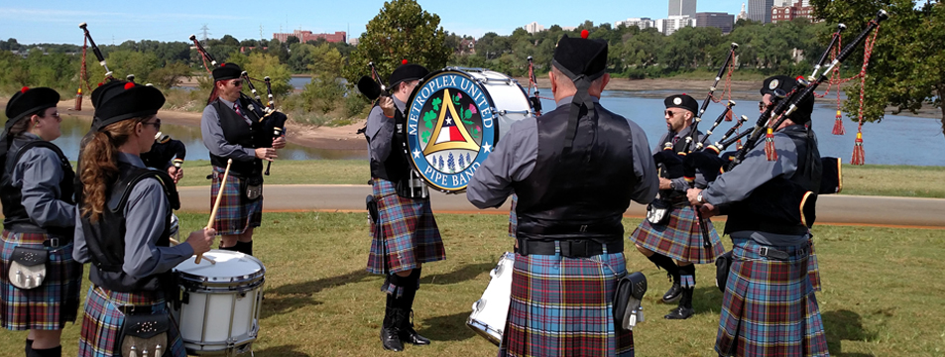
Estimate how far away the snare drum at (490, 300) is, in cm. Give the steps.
Endpoints: (507, 251), (483, 338)
Real size ~ 36.3 cm
Apparent size = sqrt((507 - 483)**2 + (338 - 251)**2) = 90 px
Focal length ~ 730 px
Depth = focal length * real size / apparent size = 730 * 36.3 / 90 = 294.4 cm
